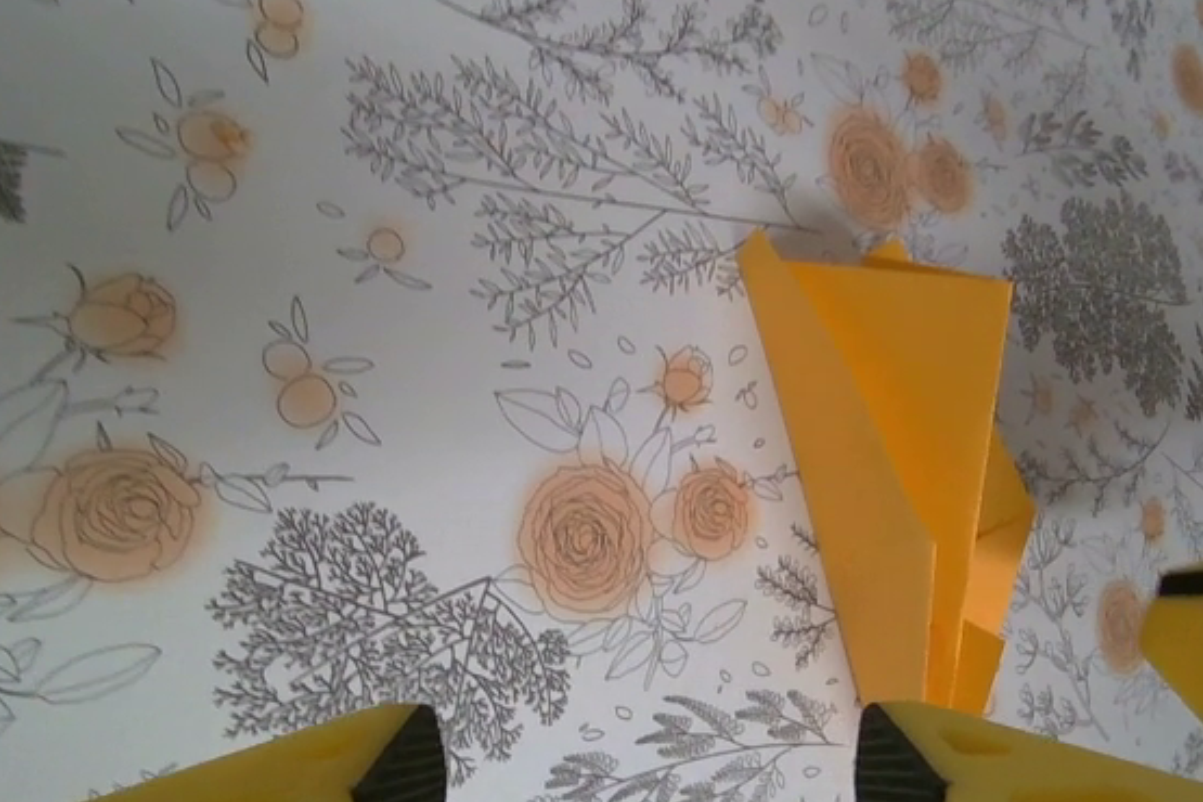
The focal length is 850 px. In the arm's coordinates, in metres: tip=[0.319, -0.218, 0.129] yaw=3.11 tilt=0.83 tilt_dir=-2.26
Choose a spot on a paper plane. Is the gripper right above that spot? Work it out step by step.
Paper plane: at (898, 454)
Going straight down, the gripper lands at: (362, 665)
Error right in the picture ~ 0.138 m
Error up in the picture ~ 0.051 m
Picture right, in the arm's axes = (cos(yaw), sin(yaw)) = (cos(3.11), sin(3.11)) = (-1.000, 0.032)
Picture up, in the arm's axes = (-sin(yaw), cos(yaw)) = (-0.032, -1.000)
Move = error right * picture right + error up * picture up = 0.138 * (-1.000, 0.032) + 0.051 * (-0.032, -1.000) = (-0.140, -0.047) m
Target = tip + move = (0.319, -0.218) + (-0.140, -0.047) = (0.179, -0.265) m
Length of the move = sqrt((-0.140)**2 + (-0.047)**2) = 0.148 m
Lined up (within 0.02 m)? 0.148 >= 0.02, so no
